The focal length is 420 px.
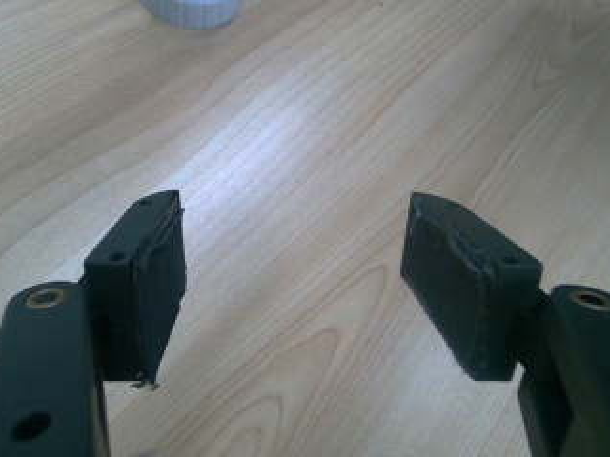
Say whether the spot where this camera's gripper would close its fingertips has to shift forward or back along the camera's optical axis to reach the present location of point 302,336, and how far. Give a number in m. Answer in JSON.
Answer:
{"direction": "forward", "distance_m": 0.067}

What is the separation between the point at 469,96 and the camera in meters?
0.262

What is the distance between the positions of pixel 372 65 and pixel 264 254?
13.8 centimetres

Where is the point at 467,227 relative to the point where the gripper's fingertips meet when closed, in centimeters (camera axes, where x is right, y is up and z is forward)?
(3.9, -0.4, -1.6)

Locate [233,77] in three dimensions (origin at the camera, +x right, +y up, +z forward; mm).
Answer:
(-38, 80, 215)

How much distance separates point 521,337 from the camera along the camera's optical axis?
0.080 m

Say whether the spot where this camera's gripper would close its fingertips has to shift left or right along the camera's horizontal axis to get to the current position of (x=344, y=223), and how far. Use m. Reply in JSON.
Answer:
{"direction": "right", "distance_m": 0.023}

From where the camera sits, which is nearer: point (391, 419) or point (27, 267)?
point (27, 267)

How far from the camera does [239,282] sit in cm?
17.5

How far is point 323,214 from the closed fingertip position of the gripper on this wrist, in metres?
0.093

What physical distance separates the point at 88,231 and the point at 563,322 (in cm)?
16.2

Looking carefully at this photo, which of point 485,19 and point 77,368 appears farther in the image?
point 485,19

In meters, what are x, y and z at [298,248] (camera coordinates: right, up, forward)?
(-0.004, -0.009, 0.189)

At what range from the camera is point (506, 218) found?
0.232 metres

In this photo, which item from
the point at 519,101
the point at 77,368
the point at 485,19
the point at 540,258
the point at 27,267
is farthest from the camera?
the point at 485,19

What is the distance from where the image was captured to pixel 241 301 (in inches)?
6.78

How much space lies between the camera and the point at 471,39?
28.4cm

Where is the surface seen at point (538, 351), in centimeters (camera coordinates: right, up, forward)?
(4.1, -2.2, 7.6)

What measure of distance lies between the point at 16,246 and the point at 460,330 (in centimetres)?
16.0

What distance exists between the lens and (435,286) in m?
0.098

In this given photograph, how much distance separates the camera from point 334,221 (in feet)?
0.656

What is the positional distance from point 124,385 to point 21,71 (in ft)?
0.495

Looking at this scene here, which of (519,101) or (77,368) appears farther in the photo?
(519,101)

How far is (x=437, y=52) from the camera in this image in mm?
269

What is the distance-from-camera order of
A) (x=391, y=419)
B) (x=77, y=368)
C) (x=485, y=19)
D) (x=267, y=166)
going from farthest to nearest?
(x=485, y=19) → (x=267, y=166) → (x=391, y=419) → (x=77, y=368)

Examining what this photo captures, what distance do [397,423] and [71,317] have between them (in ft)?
0.480

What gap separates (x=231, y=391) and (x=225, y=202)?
0.265ft
